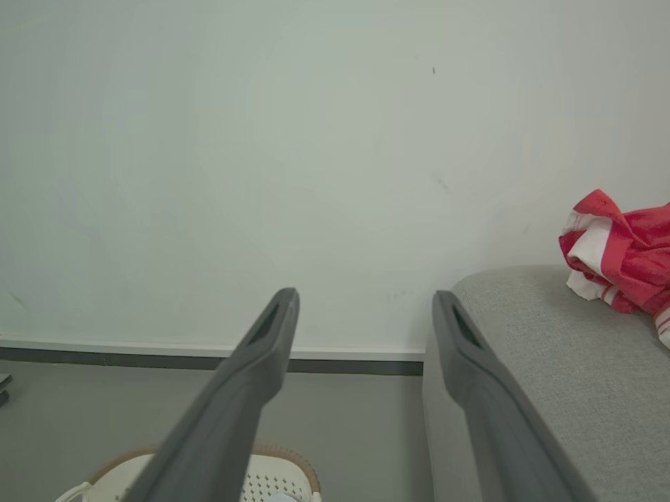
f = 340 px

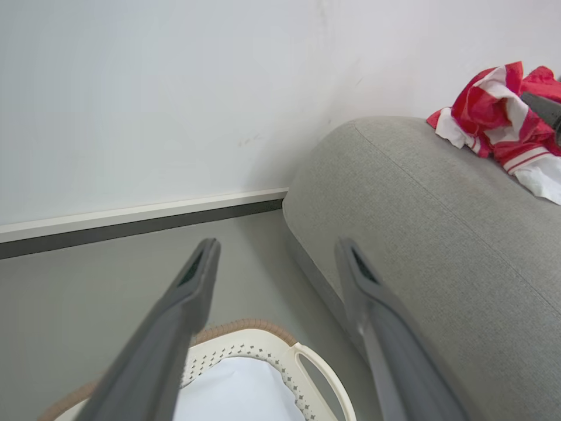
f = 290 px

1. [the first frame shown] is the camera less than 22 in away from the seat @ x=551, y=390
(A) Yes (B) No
(A)
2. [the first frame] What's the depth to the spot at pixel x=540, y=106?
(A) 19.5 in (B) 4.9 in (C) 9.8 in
(A)
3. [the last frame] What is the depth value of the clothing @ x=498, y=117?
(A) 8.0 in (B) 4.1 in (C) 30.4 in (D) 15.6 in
(D)
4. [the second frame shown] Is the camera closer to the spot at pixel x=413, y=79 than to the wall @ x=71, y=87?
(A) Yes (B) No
(B)
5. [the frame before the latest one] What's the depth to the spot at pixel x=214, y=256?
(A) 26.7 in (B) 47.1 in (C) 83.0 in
(A)
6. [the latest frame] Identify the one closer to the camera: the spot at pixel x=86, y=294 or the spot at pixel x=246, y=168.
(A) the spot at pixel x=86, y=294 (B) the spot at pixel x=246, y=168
(A)
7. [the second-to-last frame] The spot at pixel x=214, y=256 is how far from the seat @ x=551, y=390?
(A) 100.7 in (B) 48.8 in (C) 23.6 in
(C)
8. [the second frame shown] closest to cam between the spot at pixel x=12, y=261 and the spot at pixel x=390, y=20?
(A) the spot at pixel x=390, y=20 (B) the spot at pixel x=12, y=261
(B)
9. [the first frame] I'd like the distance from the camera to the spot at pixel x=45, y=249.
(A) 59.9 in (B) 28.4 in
(B)
